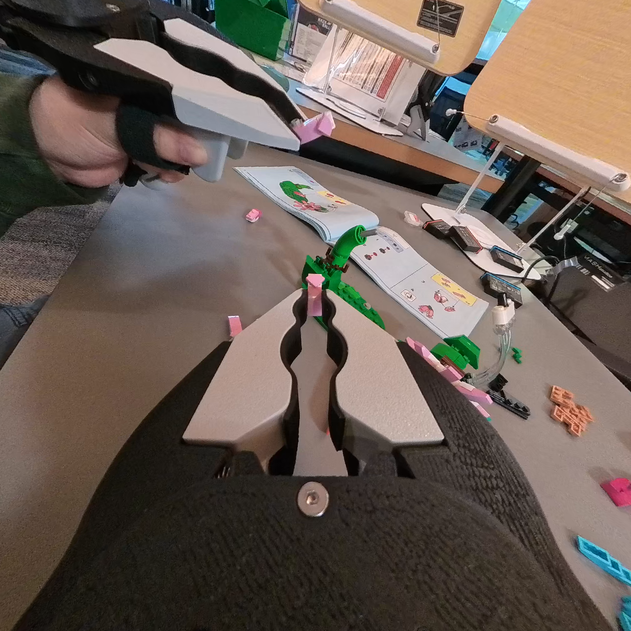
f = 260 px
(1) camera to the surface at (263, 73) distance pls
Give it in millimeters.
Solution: 151 millimeters
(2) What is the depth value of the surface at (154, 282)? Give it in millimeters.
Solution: 209 millimeters
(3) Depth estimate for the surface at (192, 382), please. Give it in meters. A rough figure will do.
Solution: 0.08 meters
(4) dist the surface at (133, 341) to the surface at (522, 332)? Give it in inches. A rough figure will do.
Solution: 16 inches
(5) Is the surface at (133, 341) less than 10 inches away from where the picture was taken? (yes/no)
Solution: yes
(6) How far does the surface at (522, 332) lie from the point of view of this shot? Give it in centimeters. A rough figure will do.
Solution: 34 centimeters
